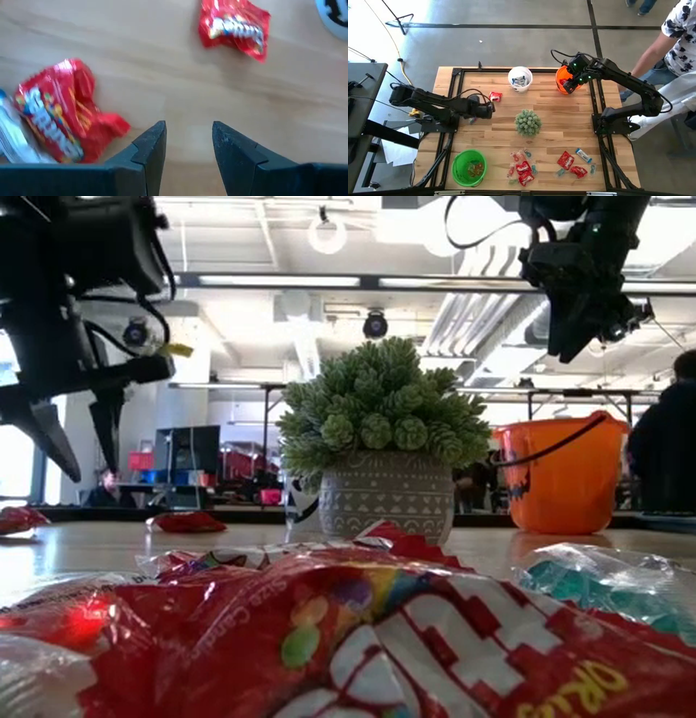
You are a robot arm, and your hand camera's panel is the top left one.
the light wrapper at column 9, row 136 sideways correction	left by 12.1cm
